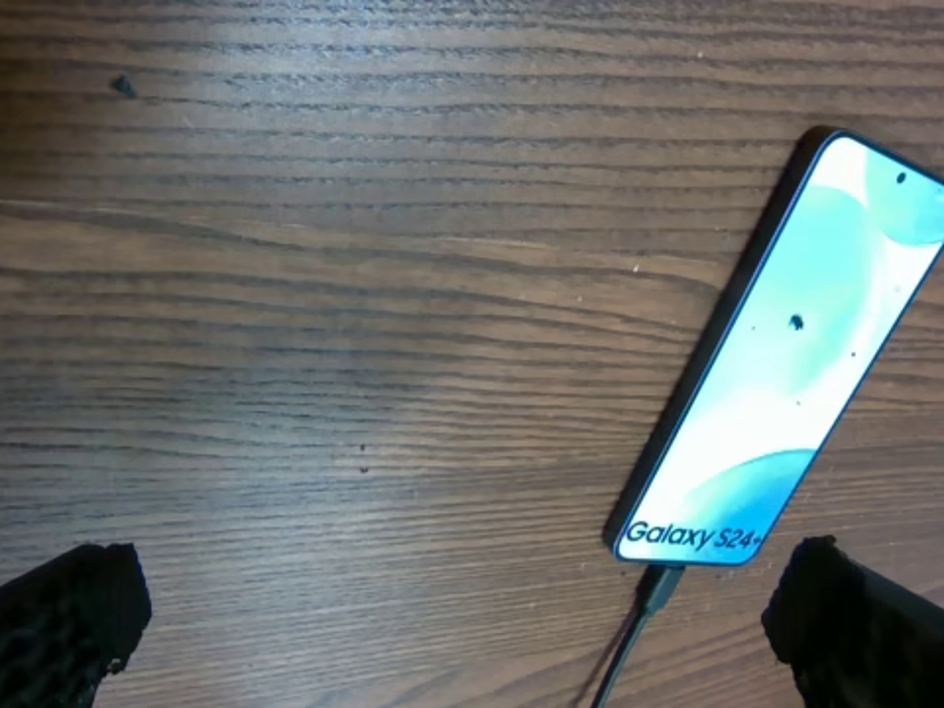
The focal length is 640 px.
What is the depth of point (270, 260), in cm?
15.1
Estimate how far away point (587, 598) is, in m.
0.248
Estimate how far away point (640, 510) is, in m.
0.224
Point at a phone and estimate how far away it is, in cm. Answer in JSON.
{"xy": [860, 217], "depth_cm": 19.7}
